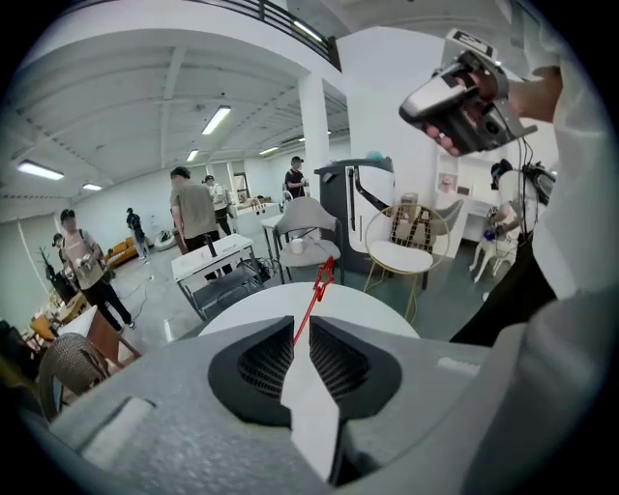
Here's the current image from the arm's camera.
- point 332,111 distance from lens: 9 feet
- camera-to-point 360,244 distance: 4 feet
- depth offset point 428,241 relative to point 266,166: -15 feet
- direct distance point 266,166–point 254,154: 2 feet
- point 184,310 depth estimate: 5 feet
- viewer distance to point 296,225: 4 feet
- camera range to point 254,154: 17 feet
